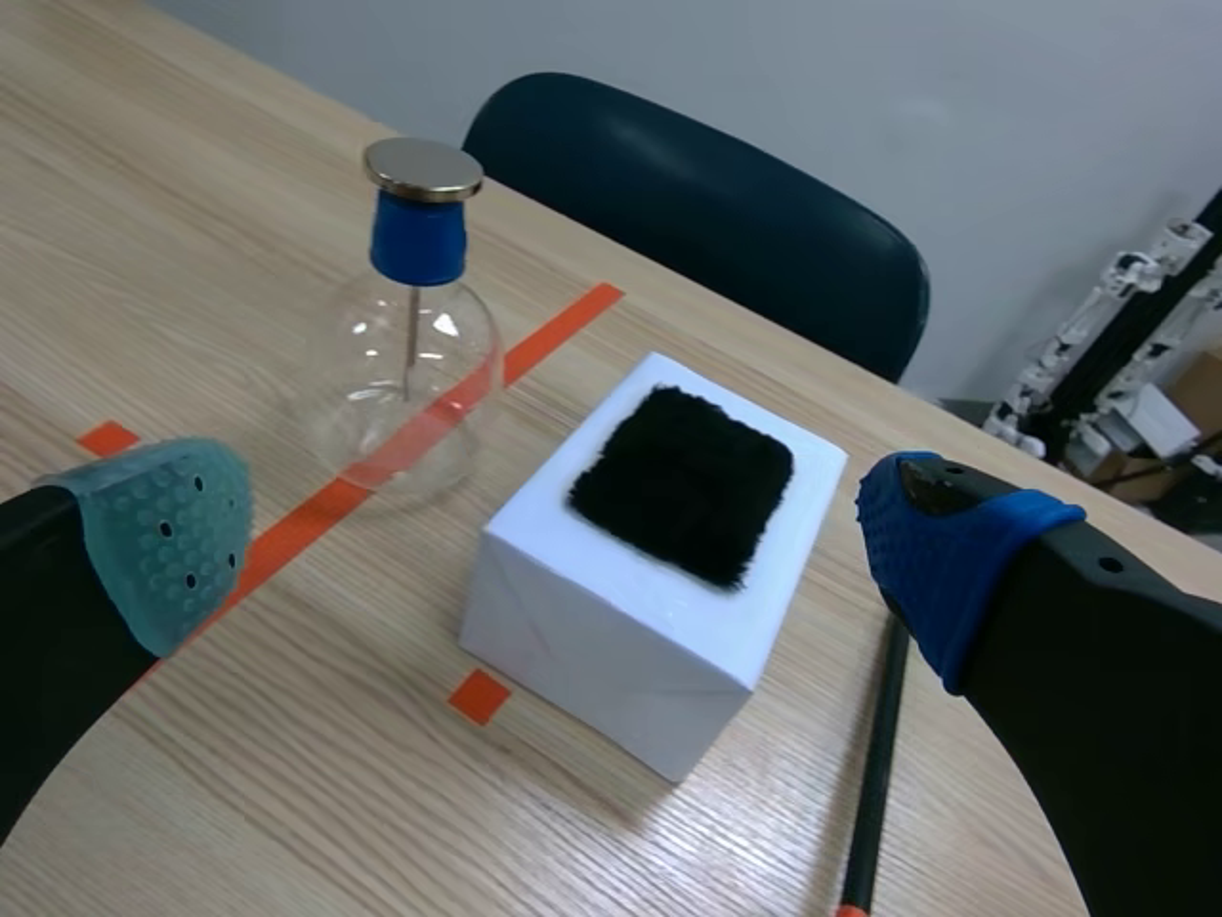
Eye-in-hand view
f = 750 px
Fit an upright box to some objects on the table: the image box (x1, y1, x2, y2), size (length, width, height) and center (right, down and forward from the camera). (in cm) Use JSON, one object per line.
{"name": "white box", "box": [460, 353, 846, 781], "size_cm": [15.0, 11.0, 8.2], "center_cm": [2.2, 4.1, 33.6]}

